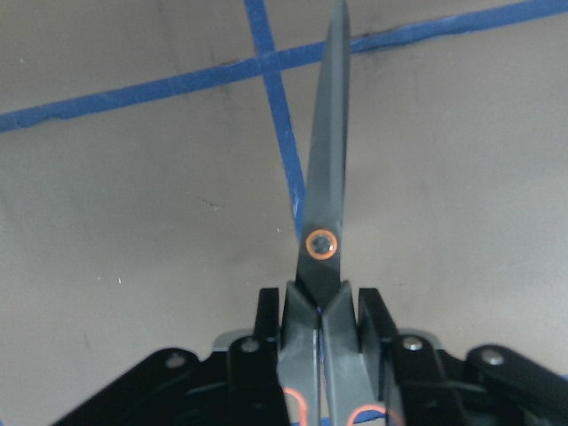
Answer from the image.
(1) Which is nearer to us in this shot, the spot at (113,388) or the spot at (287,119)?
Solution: The spot at (113,388) sits closer.
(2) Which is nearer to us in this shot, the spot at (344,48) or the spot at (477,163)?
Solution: The spot at (344,48) sits closer.
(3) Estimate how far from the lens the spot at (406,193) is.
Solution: 9.5 in or so.
